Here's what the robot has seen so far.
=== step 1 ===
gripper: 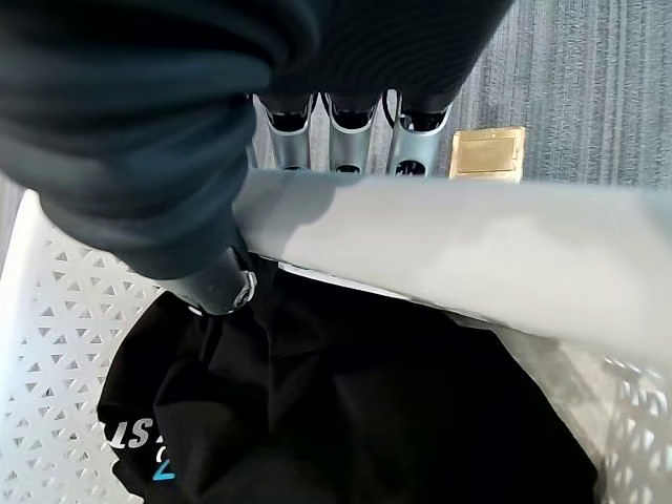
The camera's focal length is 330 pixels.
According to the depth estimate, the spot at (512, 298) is 3 inches from the camera.
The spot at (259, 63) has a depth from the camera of 2 inches.
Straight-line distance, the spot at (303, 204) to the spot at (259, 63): 2 inches.
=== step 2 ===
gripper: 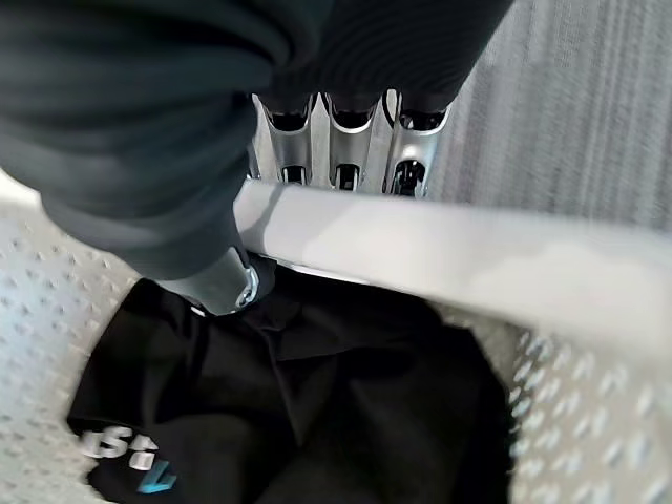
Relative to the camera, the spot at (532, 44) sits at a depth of 19 inches.
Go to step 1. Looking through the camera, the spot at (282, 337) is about 5 inches away.
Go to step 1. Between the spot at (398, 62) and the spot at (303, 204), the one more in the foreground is the spot at (398, 62).
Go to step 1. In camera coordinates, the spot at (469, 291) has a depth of 3 inches.
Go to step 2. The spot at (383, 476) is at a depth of 5 inches.
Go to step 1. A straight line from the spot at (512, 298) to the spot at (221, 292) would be 3 inches long.
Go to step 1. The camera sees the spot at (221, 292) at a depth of 4 inches.
